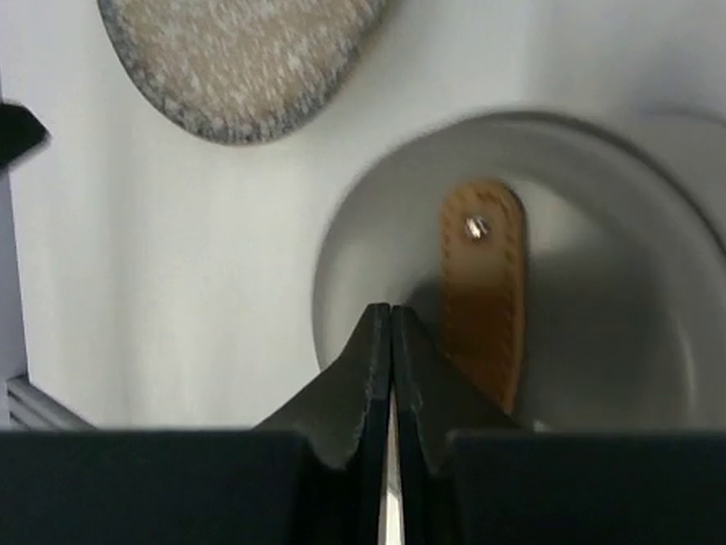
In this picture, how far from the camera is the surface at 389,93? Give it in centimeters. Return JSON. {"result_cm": 34.0}
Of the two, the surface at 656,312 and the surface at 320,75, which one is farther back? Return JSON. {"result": "surface at 320,75"}
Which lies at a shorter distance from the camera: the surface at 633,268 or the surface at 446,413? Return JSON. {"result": "surface at 446,413"}
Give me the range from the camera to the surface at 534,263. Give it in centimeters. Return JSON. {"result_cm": 12.8}
